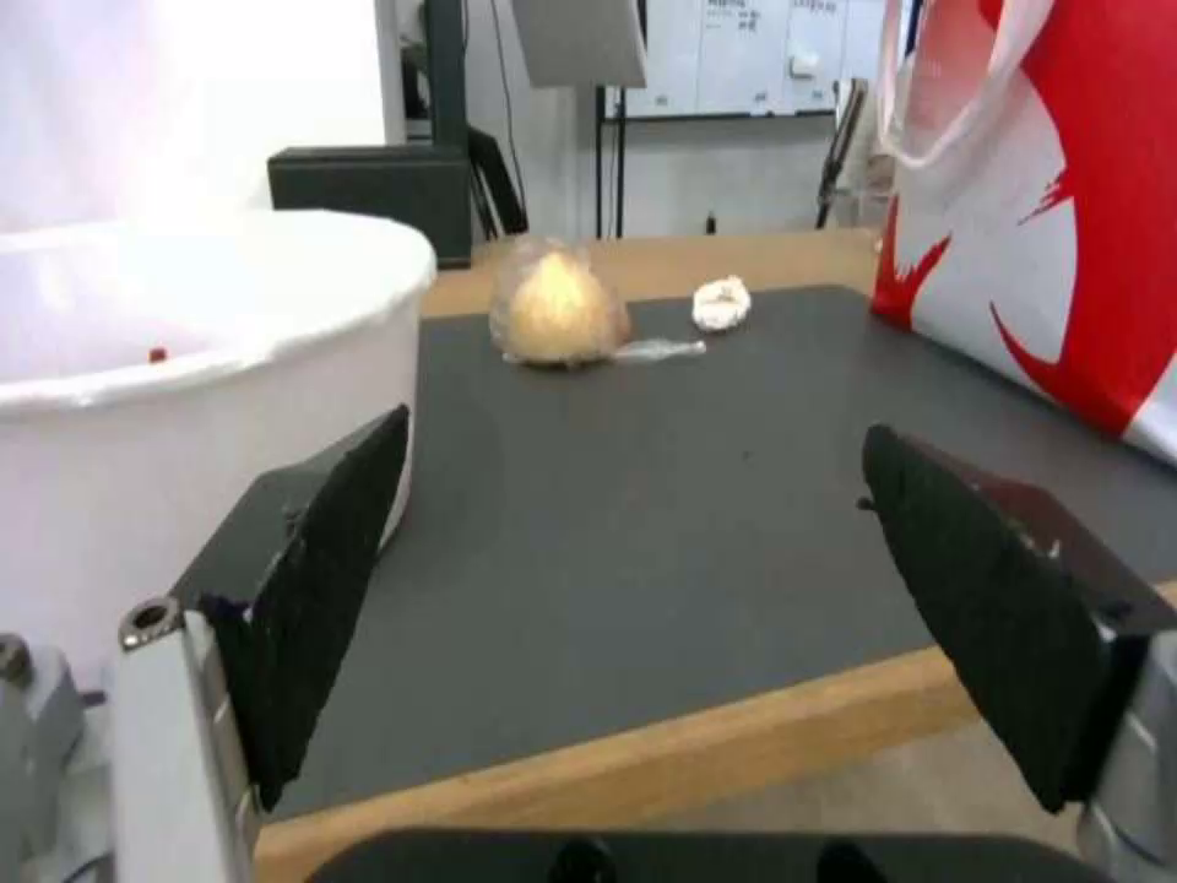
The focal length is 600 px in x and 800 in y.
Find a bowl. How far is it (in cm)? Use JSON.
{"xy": [184, 367], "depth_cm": 16.1}
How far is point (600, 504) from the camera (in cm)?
29.7
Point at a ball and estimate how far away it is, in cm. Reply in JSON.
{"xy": [553, 305], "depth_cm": 41.9}
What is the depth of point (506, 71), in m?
2.976
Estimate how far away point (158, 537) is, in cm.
17.7
